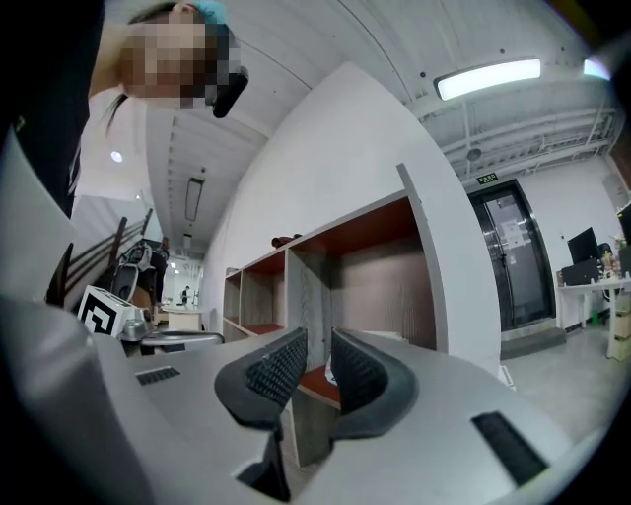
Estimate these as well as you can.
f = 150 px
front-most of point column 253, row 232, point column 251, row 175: point column 253, row 232
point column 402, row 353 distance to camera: 0.058m
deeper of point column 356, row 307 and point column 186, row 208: point column 186, row 208
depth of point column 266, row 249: 0.678m
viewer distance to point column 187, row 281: 3.213m
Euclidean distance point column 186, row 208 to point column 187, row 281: 2.584m
